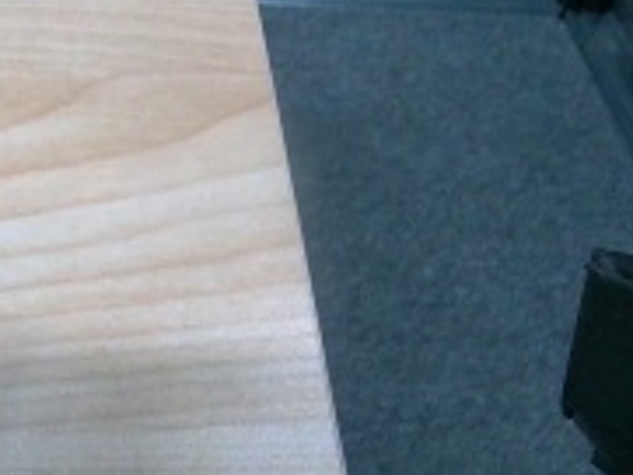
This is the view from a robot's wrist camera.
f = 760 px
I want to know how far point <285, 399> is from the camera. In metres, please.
approx. 0.125 metres
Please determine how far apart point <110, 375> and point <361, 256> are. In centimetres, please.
approx. 82.4 centimetres
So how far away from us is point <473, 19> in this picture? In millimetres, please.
approx. 1310 millimetres
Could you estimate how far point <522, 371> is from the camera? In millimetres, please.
approx. 876 millimetres
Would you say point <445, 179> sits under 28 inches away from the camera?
no
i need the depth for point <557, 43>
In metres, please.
approx. 1.304 metres
